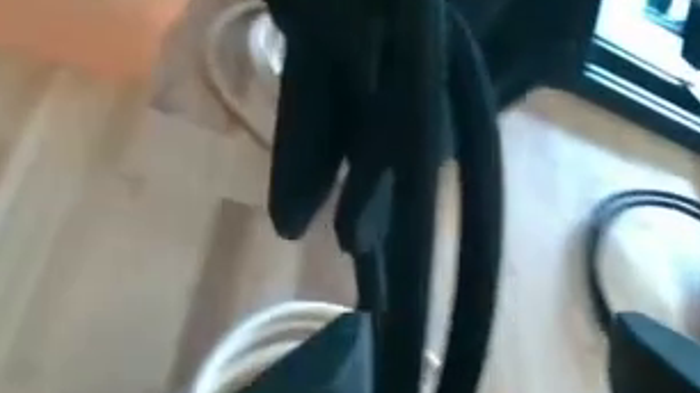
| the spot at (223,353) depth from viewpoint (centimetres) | 30.1 |
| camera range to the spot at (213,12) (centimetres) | 44.8 |
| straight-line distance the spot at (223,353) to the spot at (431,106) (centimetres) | 22.9 |
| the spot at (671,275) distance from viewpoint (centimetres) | 49.1 |
